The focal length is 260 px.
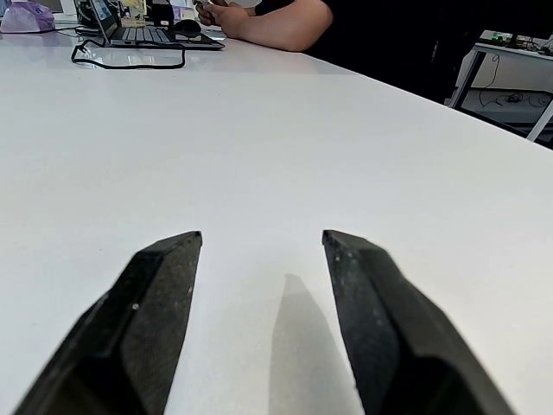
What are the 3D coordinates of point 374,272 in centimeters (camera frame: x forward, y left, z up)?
(6.6, -2.6, -1.3)

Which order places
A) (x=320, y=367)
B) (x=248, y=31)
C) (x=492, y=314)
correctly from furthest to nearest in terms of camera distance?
(x=248, y=31) > (x=492, y=314) > (x=320, y=367)

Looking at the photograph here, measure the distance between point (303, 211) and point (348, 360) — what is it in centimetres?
8.5

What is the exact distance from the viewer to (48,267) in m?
0.107

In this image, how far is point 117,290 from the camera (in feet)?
0.204

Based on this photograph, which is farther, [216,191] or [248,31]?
[248,31]

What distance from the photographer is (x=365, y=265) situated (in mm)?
69

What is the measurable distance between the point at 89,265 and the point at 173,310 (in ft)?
0.186

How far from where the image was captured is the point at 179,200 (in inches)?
5.81

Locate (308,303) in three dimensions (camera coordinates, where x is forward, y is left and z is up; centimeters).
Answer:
(10.4, -1.5, -3.2)

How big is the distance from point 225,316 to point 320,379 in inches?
1.52

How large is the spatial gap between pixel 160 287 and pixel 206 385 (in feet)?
0.115

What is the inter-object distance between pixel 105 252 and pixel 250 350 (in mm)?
77

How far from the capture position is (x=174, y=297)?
0.078 m

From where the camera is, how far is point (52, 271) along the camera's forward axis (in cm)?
10.6

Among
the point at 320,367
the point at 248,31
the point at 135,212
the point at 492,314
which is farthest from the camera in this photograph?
the point at 248,31

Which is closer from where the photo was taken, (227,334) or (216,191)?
(227,334)

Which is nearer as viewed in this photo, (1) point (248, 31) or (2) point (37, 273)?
(2) point (37, 273)

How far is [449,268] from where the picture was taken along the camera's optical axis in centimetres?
12.5

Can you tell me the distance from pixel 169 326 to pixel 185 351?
16 millimetres

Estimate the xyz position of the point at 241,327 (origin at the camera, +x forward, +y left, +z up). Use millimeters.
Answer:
(94, 10, -38)

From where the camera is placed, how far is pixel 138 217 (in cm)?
13.4

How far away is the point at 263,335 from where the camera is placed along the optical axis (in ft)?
0.302
